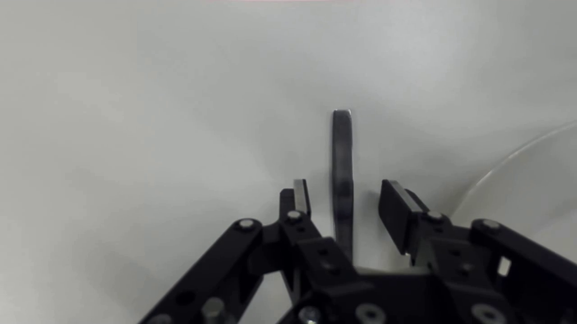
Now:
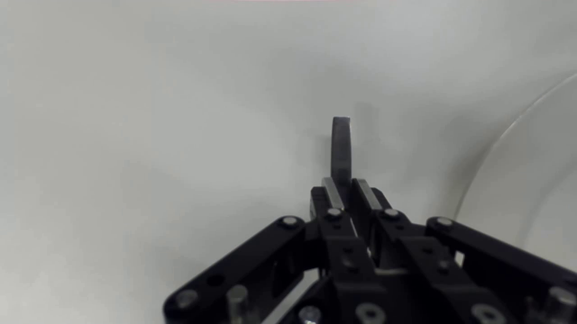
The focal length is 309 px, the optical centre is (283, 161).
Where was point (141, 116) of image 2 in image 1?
[104, 84]
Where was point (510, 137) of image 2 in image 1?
[493, 182]
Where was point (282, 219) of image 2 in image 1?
[239, 222]
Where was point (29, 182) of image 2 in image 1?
out of view
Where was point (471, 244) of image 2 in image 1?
on the gripper
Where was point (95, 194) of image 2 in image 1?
[27, 161]
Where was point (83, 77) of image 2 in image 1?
[45, 26]
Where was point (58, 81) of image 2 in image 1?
[14, 24]
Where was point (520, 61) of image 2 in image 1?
[508, 110]
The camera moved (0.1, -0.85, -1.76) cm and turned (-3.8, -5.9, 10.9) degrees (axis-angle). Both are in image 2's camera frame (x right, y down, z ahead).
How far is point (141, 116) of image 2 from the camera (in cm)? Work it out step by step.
Match in image 1: (104, 84)
Lens distortion: small
Without the rotation = (104, 84) rotated by (3.8, 5.9, -10.9) degrees = (129, 98)
Shift in y = 98 - 116 = -18 px
Pixels from centre = 98 - 161 = -63 px
Depth = (focal length * move down - pixels from centre * move ahead) / shift = (309 * (-0.85) - (-63) * (-1.76)) / (-18) = (-262.65 - 110.88) / (-18) = -373.53 / (-18) = 20.8 cm
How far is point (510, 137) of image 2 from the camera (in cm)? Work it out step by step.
Match in image 1: (493, 182)
Lens distortion: small
Without the rotation = (493, 182) rotated by (3.8, 5.9, -10.9) degrees = (542, 116)
Shift in x = 542 - 510 = 32 px
Pixels from centre = 542 - 283 = 259 px
Depth = (focal length * move right - pixels from centre * move ahead) / shift = (309 * 0.1 - 259 * (-1.76)) / 32 = (30.9 - (-455.84)) / 32 = 486.74 / 32 = 15.2 cm
